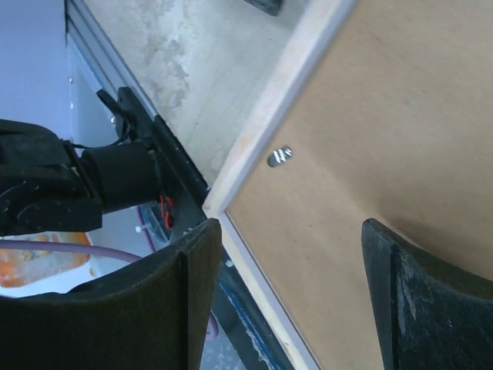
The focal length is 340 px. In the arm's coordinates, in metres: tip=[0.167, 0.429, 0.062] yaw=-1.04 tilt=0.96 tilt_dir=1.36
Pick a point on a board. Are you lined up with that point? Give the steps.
Board: at (446, 127)
Going straight down, the gripper lands at: (349, 202)
Gap right in the picture ~ 0.044 m
Gap up in the picture ~ 0.044 m
Picture right, in the arm's axes = (cos(yaw), sin(yaw)) = (cos(-1.04), sin(-1.04)) = (0.506, -0.862)
Picture up, in the arm's axes = (-sin(yaw), cos(yaw)) = (0.862, 0.506)
Move = gap right * picture right + gap up * picture up = 0.044 * (0.506, -0.862) + 0.044 * (0.862, 0.506) = (0.060, -0.016) m
Goal = tip + move = (0.167, 0.429) + (0.060, -0.016) = (0.227, 0.413) m
Length of the move = sqrt(0.060**2 + (-0.016)**2) = 0.062 m
Lined up (within 0.02 m)? 0.062 >= 0.02, so no
